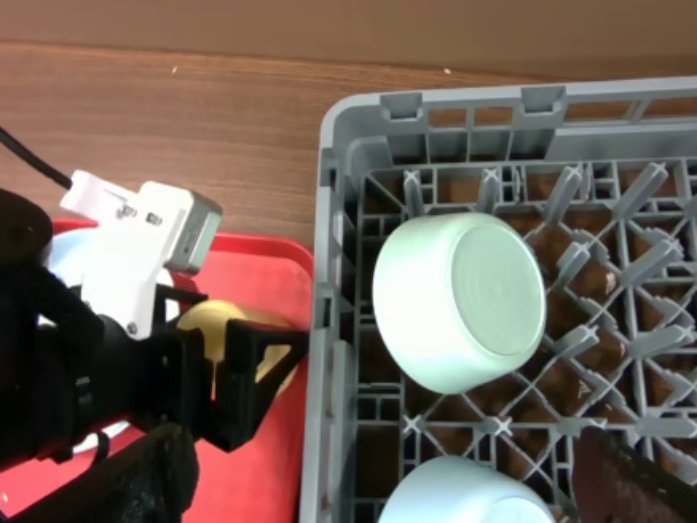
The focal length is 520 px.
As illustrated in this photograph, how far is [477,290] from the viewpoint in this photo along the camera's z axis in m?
0.293

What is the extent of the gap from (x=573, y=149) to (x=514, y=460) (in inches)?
9.36

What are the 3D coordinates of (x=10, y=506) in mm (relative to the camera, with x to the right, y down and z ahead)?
(-264, 192, 419)

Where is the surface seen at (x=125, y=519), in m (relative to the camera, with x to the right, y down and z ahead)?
(-0.031, 0.036, 0.075)

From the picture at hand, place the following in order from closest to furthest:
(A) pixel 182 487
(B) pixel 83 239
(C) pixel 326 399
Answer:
(A) pixel 182 487 < (C) pixel 326 399 < (B) pixel 83 239

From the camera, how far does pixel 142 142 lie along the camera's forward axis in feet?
1.662

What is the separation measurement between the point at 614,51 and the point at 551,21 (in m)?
0.064

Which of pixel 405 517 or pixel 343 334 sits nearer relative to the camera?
pixel 405 517

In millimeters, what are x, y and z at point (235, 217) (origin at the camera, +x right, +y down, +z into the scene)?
(-99, -39, 465)

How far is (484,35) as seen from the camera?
424mm

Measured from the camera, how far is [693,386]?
33.1cm

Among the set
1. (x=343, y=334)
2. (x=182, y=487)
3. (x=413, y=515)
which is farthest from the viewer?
(x=343, y=334)

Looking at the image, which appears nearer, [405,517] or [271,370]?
[405,517]

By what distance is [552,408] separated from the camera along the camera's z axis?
356 mm

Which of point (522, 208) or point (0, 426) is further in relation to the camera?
point (522, 208)

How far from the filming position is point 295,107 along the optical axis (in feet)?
1.602

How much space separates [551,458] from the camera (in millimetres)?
347

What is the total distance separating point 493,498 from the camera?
0.868 ft

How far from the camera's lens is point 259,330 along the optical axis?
27.4cm

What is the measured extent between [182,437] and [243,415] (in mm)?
188

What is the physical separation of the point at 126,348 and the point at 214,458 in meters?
0.180

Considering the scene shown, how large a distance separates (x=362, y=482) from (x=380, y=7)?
36.9cm

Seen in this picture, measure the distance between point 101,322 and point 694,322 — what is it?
0.389 metres
